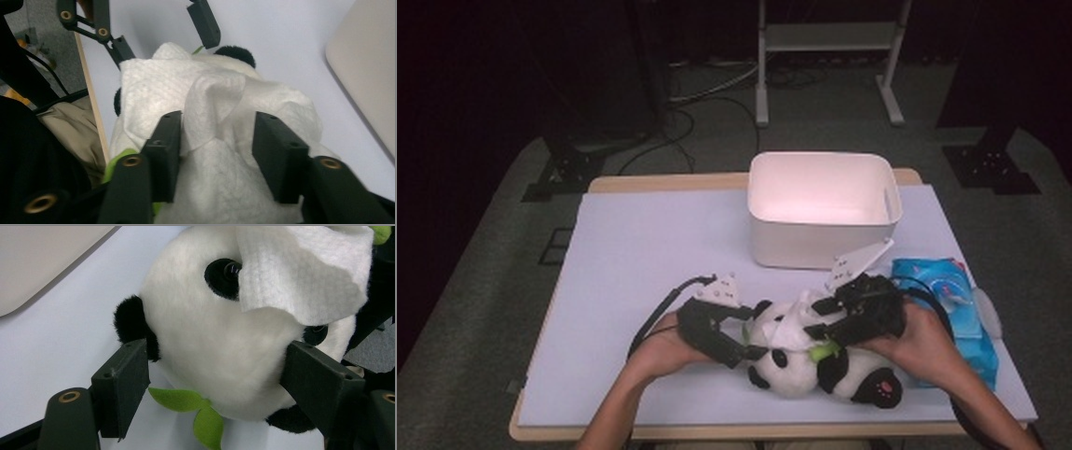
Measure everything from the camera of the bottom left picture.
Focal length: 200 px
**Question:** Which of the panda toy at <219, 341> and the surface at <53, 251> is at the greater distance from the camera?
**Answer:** The surface at <53, 251> is the more distant one.

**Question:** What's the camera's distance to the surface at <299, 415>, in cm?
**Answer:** 10 centimeters or so.

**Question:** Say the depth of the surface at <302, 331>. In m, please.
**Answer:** About 0.09 meters from the camera.

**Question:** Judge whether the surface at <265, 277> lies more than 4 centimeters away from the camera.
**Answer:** yes

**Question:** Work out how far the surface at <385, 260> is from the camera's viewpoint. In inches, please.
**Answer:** I'd say 11 inches.

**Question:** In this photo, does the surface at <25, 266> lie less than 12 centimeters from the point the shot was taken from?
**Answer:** no

